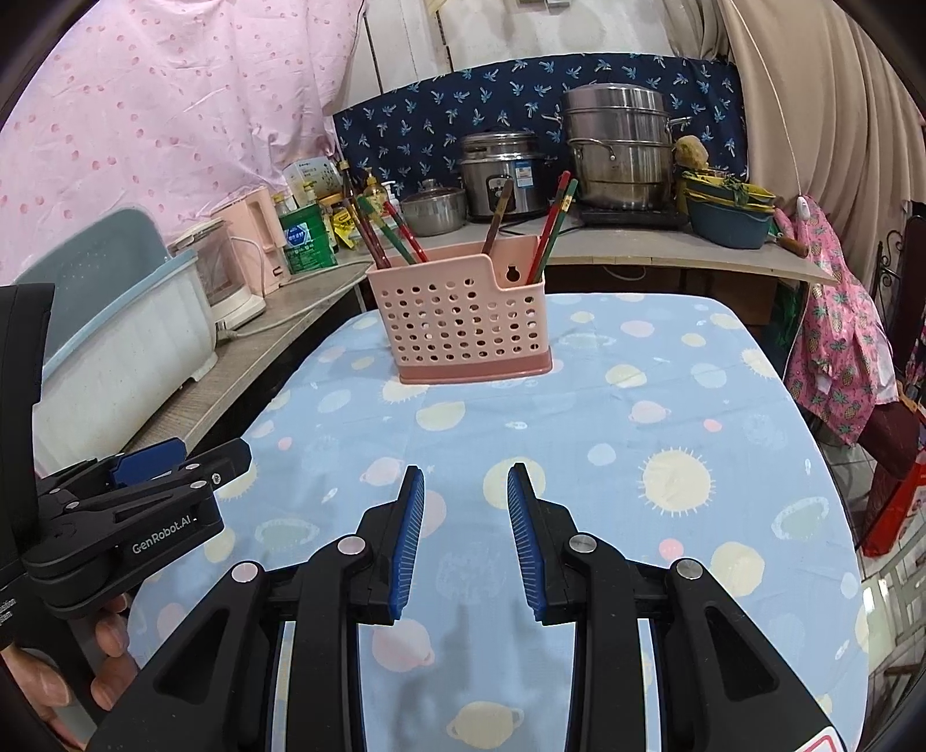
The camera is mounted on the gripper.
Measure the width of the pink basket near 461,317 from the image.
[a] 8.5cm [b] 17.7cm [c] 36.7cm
b
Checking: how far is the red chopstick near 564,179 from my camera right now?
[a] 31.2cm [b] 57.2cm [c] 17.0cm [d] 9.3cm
a
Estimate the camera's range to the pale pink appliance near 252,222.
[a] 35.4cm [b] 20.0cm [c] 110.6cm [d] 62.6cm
d
